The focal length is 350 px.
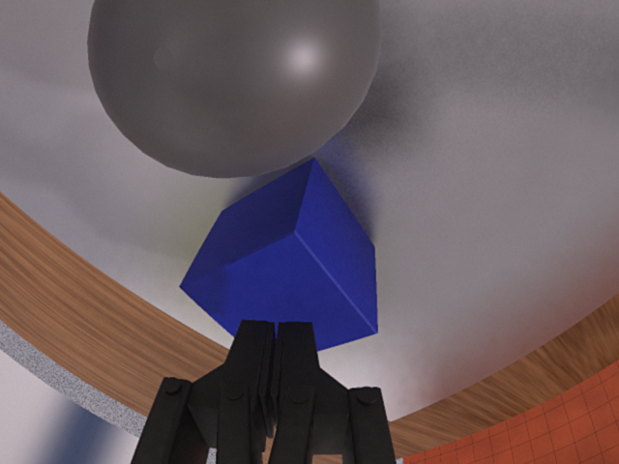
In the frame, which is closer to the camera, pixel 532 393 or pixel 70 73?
pixel 70 73

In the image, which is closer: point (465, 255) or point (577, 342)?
point (465, 255)

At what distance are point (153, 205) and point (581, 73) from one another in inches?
7.70

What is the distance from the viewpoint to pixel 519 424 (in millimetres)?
423

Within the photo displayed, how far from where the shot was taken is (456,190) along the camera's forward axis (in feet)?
0.44

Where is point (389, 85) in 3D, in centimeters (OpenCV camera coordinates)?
(2.8, -5.2, 11.4)

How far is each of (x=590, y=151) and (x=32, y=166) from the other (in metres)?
0.28

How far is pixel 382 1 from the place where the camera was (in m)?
0.10

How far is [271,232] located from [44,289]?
234 millimetres

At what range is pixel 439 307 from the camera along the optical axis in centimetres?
17.5

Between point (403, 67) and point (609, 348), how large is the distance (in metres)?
0.26

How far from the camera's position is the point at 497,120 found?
11.4 centimetres

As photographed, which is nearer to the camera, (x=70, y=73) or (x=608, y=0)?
(x=608, y=0)

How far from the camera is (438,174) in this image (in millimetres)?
131

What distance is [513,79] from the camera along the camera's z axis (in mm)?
104

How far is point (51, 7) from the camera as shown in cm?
10.2

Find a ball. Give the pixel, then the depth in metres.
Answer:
[232, 77], 0.051 metres

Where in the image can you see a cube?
[289, 261]

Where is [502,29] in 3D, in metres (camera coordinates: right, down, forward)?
(0.066, -0.071, 0.094)
